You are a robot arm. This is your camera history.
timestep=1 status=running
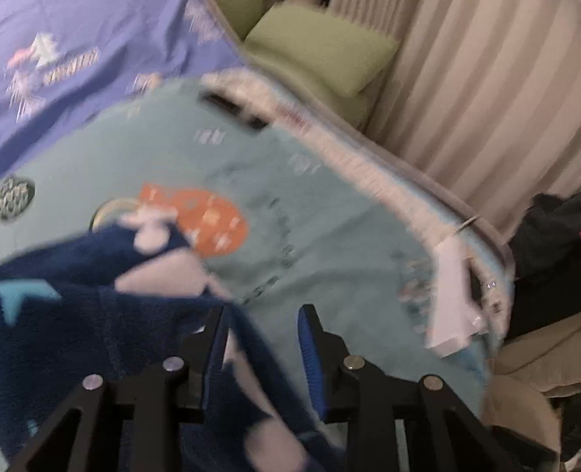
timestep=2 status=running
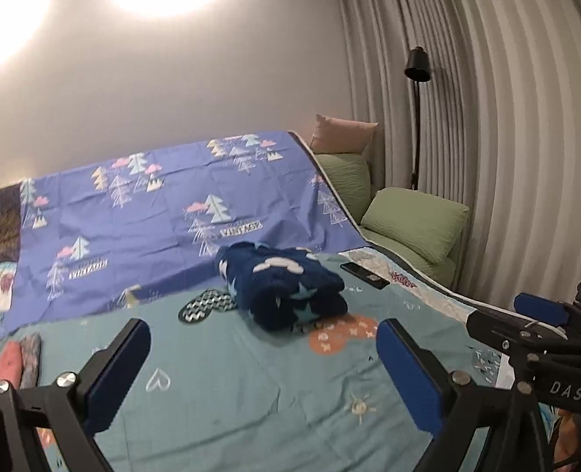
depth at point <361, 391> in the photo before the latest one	7.3 cm.
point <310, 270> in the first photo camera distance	29.1 cm.
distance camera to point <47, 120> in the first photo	38.8 cm.
